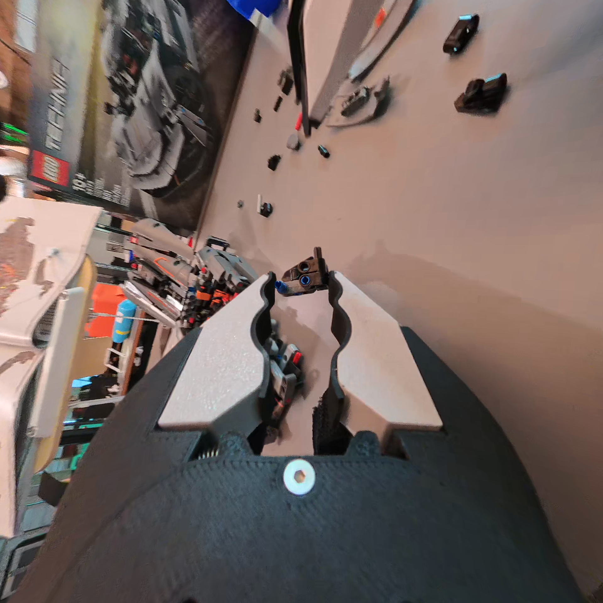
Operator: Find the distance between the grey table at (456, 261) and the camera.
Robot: 12cm
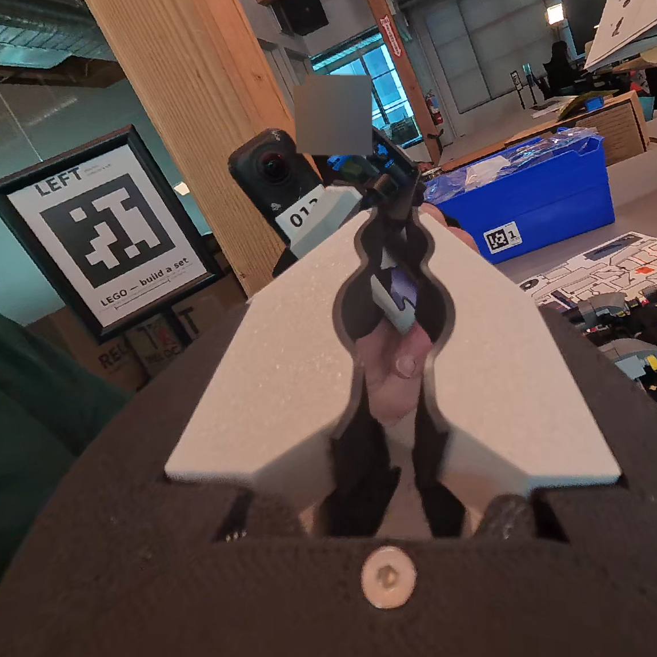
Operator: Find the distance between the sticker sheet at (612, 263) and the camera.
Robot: 41cm
